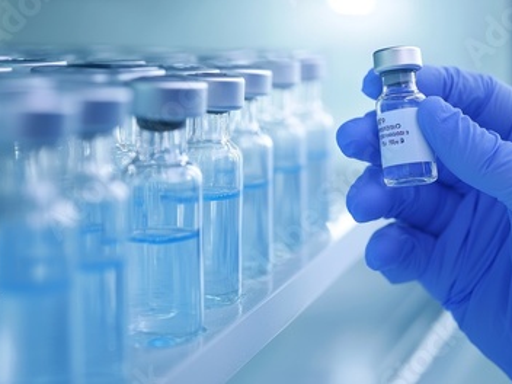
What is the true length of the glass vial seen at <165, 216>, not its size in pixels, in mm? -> 60 mm
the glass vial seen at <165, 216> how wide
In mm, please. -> 15 mm
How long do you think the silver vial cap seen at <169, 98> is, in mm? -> 15 mm
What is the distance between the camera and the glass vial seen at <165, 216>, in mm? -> 272 mm
